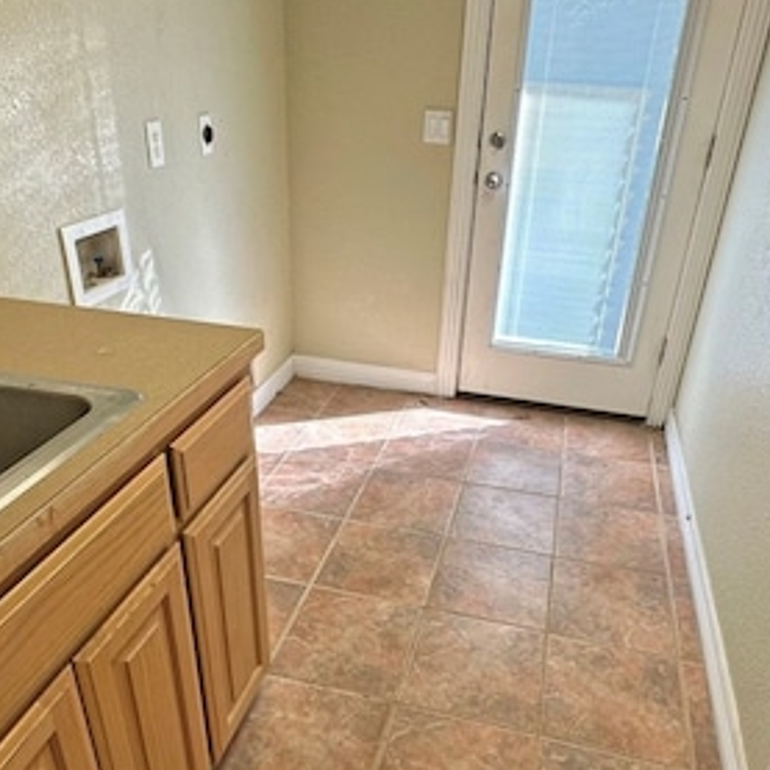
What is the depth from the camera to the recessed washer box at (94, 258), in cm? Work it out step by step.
Edges: (95, 216), (95, 306)
True size parallel to the image plane ≈ 22.1 cm
Size in pixels = 306 - 216 = 90 px
Focal length ≈ 720 px
Distance = focal length * true size / size in pixels = 720 * 22.1 / 90 = 176.8 cm
